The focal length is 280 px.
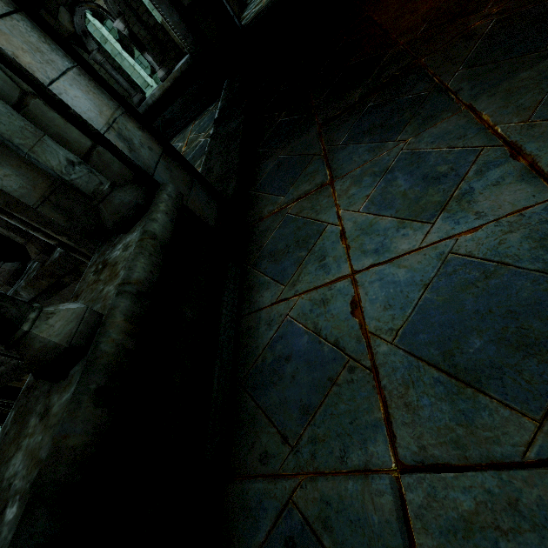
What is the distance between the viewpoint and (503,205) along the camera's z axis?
53.6 inches

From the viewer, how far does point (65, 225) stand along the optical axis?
2.04m

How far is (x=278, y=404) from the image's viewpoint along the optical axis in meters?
1.52

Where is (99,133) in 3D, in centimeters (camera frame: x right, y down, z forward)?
(-109, -88, 174)

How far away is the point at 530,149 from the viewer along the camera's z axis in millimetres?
1389

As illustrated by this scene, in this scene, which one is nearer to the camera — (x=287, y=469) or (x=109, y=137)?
(x=287, y=469)

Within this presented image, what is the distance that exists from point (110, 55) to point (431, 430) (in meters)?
20.8

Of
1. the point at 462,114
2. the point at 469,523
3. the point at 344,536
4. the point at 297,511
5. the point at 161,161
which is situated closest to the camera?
the point at 469,523

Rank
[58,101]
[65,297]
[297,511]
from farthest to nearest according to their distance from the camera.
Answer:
[65,297]
[58,101]
[297,511]

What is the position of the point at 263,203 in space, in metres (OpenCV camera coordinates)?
(-0.10, -0.68, 2.68)

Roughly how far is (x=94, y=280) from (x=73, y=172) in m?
0.63

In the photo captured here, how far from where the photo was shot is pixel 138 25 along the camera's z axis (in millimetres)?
14371

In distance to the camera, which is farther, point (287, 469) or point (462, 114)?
point (462, 114)

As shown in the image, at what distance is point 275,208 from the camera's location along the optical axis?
251cm

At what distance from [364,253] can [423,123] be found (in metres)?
1.17

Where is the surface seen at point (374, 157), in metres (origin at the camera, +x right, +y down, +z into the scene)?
(0.78, -0.90, 2.15)

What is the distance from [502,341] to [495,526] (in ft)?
1.98

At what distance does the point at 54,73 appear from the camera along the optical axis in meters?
1.66

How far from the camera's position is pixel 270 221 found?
8.17 feet

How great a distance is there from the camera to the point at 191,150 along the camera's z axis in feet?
18.5

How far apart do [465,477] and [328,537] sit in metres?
0.57

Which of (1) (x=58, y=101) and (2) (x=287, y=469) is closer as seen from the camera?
(2) (x=287, y=469)

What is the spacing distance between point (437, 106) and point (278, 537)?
2.76 m
